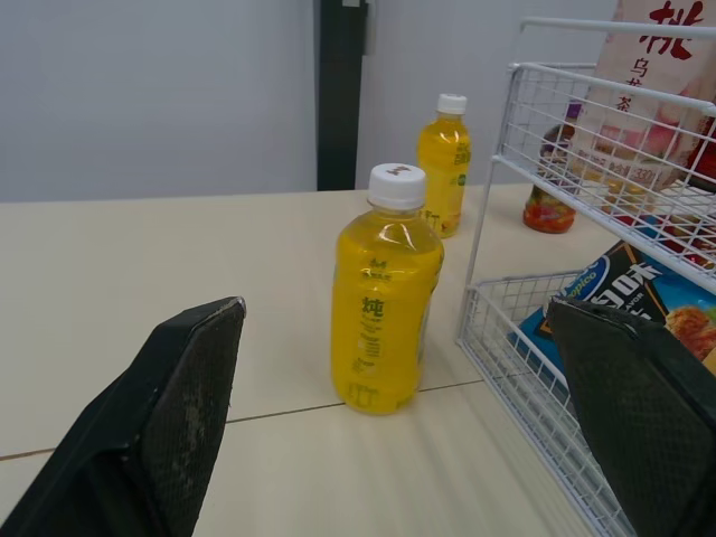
**Which one is deeper in the image, the point at <625, 37> or the small orange-yellow bottle @ <444, 165>?**
small orange-yellow bottle @ <444, 165>

